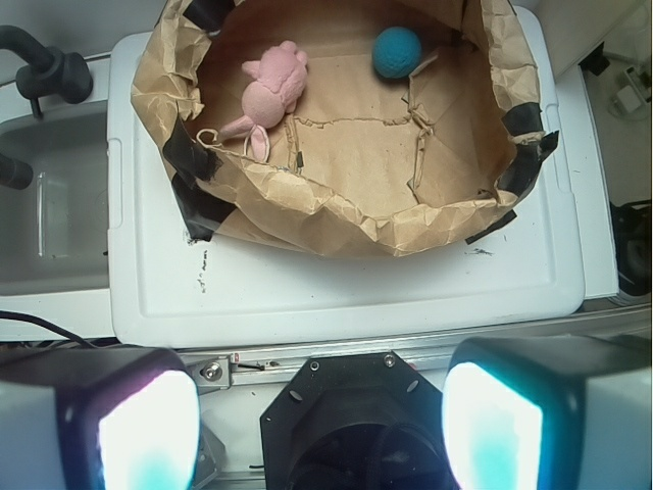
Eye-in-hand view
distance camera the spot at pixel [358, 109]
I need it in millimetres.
278 mm
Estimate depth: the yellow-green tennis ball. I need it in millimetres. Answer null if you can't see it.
null
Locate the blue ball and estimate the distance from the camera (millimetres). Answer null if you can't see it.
[397, 52], 256 mm
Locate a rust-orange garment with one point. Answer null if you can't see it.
null
